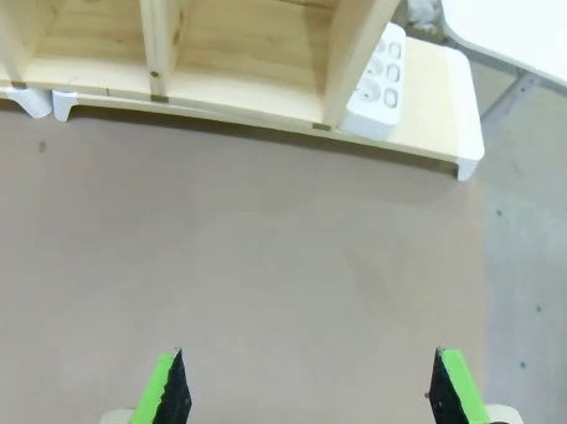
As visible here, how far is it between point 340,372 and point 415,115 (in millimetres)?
331

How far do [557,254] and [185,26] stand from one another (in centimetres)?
178.3

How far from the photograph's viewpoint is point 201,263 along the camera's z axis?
0.491 meters

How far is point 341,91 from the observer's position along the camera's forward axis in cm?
45.2

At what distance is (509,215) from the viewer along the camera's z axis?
1697 mm

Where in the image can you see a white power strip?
(375,84)

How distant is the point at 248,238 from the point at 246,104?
0.152m

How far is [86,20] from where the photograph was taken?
1.676ft

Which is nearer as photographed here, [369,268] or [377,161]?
[369,268]

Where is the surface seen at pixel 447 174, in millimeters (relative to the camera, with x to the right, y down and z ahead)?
(226, -54, 593)

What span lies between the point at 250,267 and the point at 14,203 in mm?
299

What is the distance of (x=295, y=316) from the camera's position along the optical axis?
48.5 cm

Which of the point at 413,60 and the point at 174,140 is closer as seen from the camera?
the point at 174,140

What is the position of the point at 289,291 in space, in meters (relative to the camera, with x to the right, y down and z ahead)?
(0.007, 0.089, 0.495)

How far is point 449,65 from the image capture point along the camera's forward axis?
0.609 metres

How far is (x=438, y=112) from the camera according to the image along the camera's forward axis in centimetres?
56.5

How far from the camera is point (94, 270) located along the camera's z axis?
46.7 cm

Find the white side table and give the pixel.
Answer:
(546, 17)

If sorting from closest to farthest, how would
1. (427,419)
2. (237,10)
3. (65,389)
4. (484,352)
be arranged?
(65,389) < (427,419) < (484,352) < (237,10)
